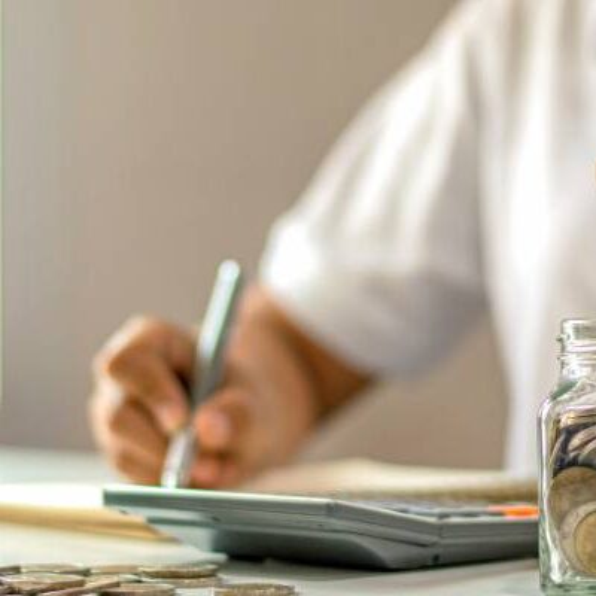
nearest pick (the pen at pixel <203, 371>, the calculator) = the calculator
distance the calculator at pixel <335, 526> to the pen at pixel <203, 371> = 41.9 centimetres
